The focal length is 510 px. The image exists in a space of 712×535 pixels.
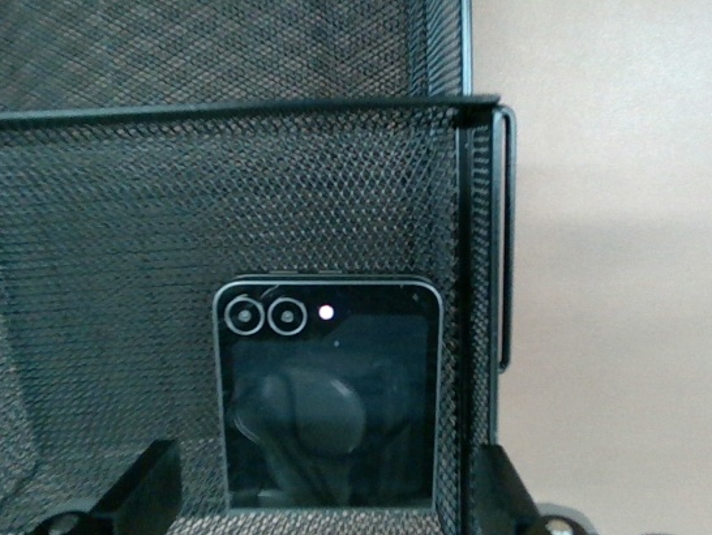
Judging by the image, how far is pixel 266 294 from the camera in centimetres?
15.7

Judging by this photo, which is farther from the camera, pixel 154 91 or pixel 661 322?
pixel 661 322

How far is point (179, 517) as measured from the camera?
26.6 cm

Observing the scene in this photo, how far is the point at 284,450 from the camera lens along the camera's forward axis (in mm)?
168

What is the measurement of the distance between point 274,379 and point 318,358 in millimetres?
16

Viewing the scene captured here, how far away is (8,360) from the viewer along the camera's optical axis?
28.9cm

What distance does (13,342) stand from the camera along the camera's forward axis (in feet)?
0.95

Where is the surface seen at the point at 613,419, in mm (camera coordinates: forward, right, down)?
(334, 174, 103)

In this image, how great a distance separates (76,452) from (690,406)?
1.314 feet

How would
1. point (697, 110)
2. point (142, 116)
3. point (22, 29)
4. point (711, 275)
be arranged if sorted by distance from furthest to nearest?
point (711, 275), point (697, 110), point (22, 29), point (142, 116)

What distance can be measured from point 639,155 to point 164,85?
0.898ft

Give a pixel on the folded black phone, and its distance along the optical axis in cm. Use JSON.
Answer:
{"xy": [327, 394], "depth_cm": 16.3}

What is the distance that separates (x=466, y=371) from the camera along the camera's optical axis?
17.4 cm

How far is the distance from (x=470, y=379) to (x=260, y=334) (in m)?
0.07

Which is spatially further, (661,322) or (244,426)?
(661,322)

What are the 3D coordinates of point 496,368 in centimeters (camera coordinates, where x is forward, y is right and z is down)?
(16.2, 4.5, 3.3)

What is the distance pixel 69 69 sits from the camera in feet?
0.88

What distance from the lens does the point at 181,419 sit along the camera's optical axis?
30.8cm

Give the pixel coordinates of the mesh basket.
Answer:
(207,192)
